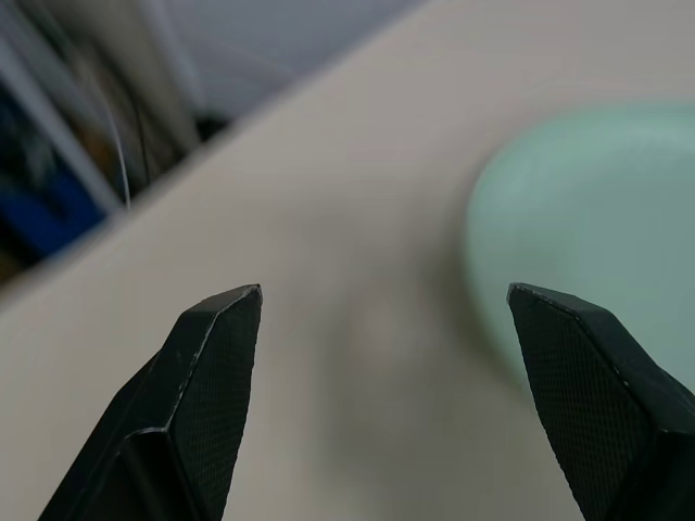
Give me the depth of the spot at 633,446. I'd estimate 6.1 centimetres.
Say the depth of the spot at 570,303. 8.3 centimetres from the camera.
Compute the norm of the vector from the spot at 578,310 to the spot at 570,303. Approximately 0.6 centimetres.
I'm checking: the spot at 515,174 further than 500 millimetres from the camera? nope
